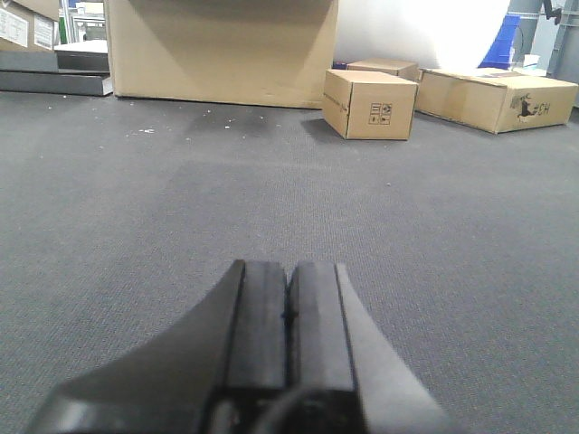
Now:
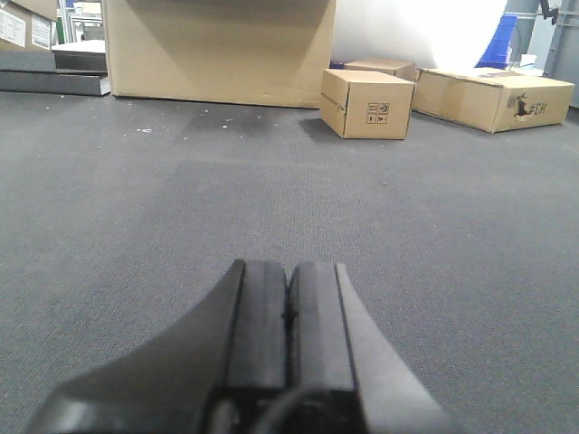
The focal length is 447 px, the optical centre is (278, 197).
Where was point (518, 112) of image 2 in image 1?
[522, 113]
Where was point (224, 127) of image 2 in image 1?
[227, 127]
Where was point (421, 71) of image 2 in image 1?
[423, 72]
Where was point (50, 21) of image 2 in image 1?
[52, 21]
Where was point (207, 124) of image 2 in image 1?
[209, 124]
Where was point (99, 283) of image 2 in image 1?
[102, 284]
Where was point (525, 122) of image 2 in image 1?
[528, 123]
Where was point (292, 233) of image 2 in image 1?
[295, 235]
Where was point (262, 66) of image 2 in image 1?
[265, 66]
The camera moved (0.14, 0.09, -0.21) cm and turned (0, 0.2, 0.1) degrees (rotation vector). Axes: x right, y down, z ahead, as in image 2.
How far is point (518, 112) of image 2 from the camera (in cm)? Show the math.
Match in image 1: (522, 113)
Lens distortion: small
With the camera's turn undone = (522, 113) rotated by (0, -0.2, -0.1) degrees = (520, 113)
Parallax in x = 520 - 518 = 2 px, too small to triangulate
Depth ~ 84.8 cm
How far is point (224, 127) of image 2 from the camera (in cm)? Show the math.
Match in image 1: (227, 127)
Lens distortion: small
With the camera's turn undone = (227, 127) rotated by (0, -0.2, -0.1) degrees = (225, 127)
Parallax in x = 225 - 224 = 1 px, too small to triangulate
Depth ~ 76.1 cm
